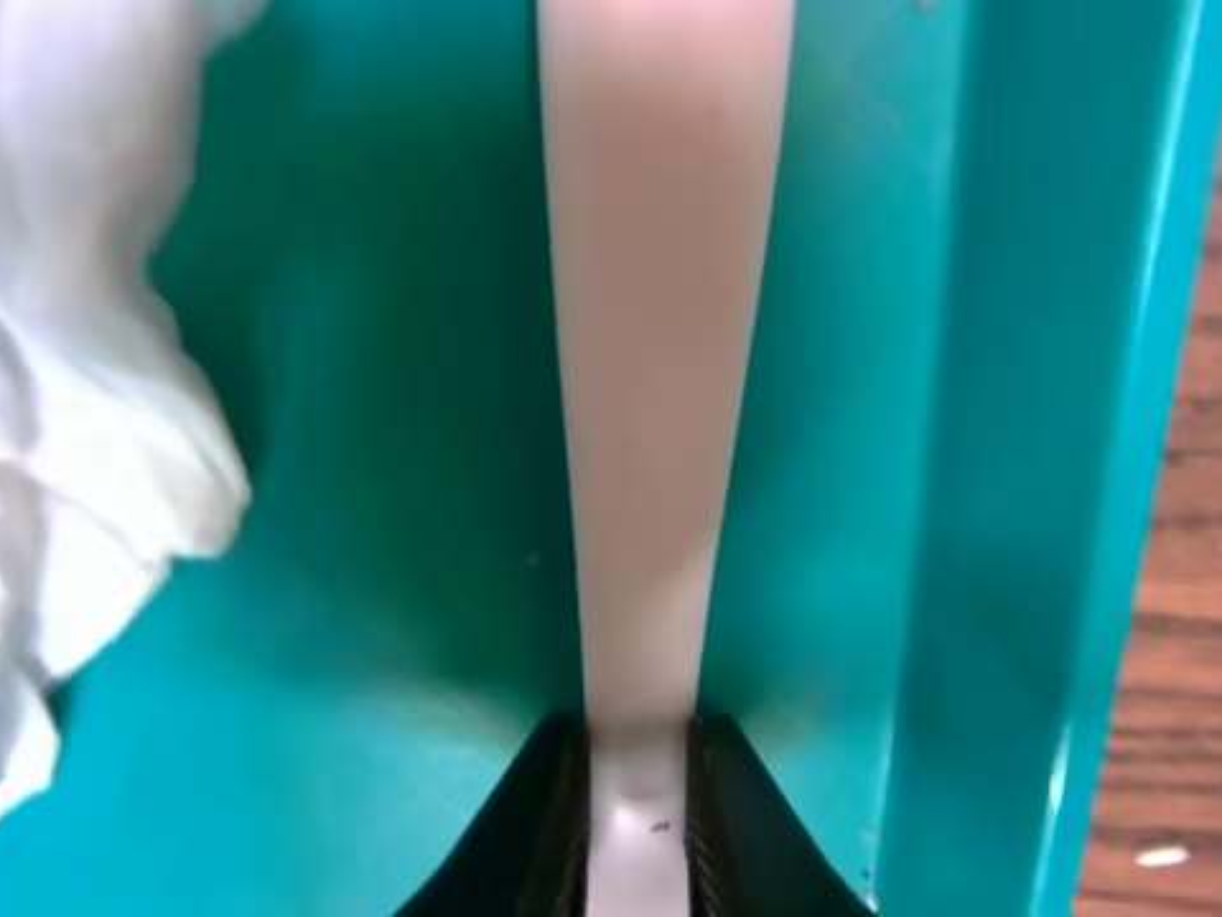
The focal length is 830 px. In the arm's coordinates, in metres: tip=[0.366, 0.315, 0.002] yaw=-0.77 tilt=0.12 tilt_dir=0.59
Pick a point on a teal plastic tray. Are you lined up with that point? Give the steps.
Teal plastic tray: pixel (311, 704)
Going straight down, the gripper lands at: (632, 751)
Offset right in the image ≈ -0.037 m
Offset up in the image ≈ 0.006 m
Image right, in the arm's axes = (cos(yaw), sin(yaw)) = (cos(-0.77), sin(-0.77)) = (0.718, -0.696)
Image up, in the arm's axes = (-sin(yaw), cos(yaw)) = (0.696, 0.718)
Move = offset right × image right + offset up × image up = -0.037 × (0.718, -0.696) + 0.006 × (0.696, 0.718) = (-0.022, 0.030) m
New position = tip + move = (0.366, 0.315) + (-0.022, 0.030) = (0.344, 0.345) m
Distance to move = √((-0.022)² + 0.030²) = 0.037 m
Lined up (within 0.02 m)? 0.037 ≥ 0.02, so no
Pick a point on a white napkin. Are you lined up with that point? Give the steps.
White napkin: pixel (34, 459)
Going straight down, the gripper lands at: (632, 751)
Offset right in the image ≈ -0.053 m
Offset up in the image ≈ 0.039 m
Image right, in the arm's axes = (cos(yaw), sin(yaw)) = (cos(-0.77), sin(-0.77)) = (0.718, -0.696)
Image up, in the arm's axes = (-sin(yaw), cos(yaw)) = (0.696, 0.718)
Move = offset right × image right + offset up × image up = -0.053 × (0.718, -0.696) + 0.039 × (0.696, 0.718) = (-0.011, 0.065) m
New position = tip + move = (0.366, 0.315) + (-0.011, 0.065) = (0.355, 0.380) m
Distance to move = √((-0.011)² + 0.065²) = 0.066 m
Lined up (within 0.02 m)? 0.066 ≥ 0.02, so no
